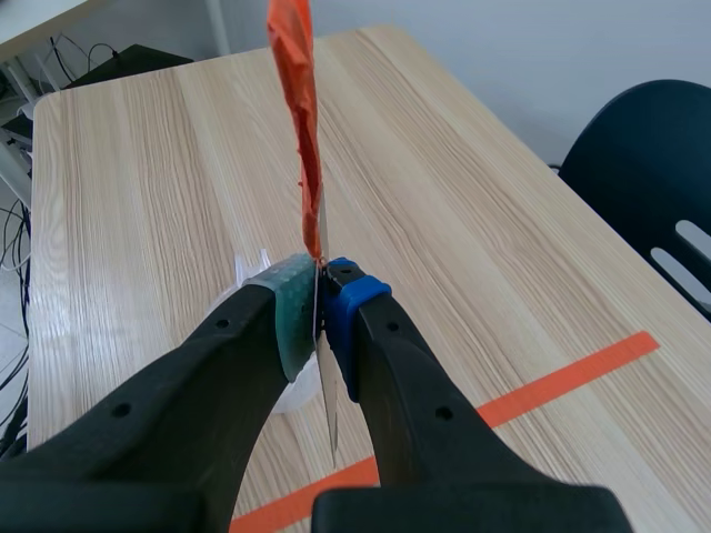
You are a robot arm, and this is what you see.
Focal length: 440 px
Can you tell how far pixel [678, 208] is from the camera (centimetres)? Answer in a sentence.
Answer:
Pixel [678, 208] sits about 56.1 centimetres away.
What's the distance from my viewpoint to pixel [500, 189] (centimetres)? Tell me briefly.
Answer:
Looks like 52.2 centimetres.
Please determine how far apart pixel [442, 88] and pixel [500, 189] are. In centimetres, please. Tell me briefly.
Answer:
Somewhere around 21.8 centimetres.
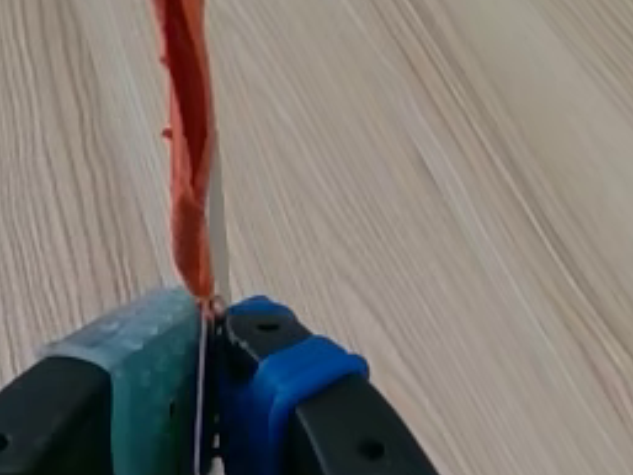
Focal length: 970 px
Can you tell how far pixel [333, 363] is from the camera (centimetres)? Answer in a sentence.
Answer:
Pixel [333, 363] sits about 10.4 centimetres away.
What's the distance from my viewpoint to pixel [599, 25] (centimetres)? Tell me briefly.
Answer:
Looks like 54.5 centimetres.
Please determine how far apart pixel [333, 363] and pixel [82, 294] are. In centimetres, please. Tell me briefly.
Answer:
Somewhere around 35.3 centimetres.
